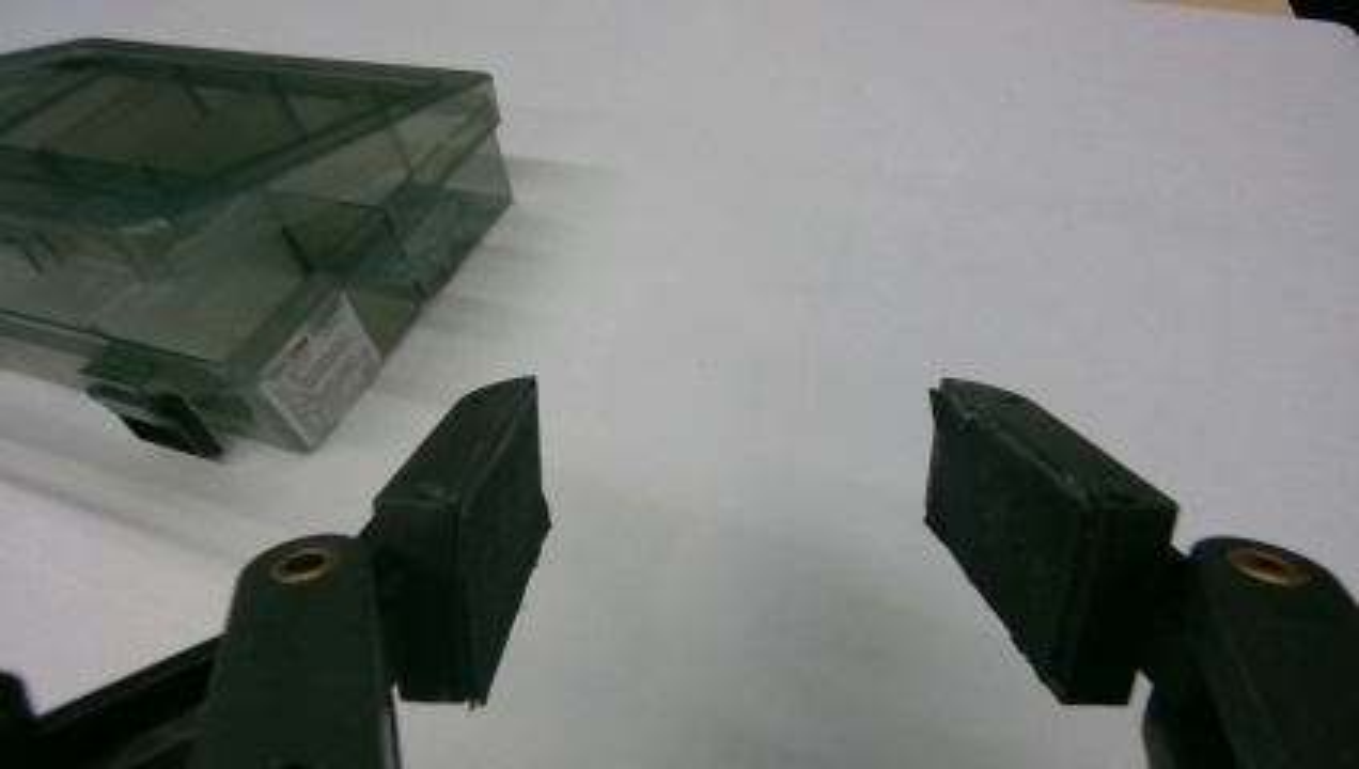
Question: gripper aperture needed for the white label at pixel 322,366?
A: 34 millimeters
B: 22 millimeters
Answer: A

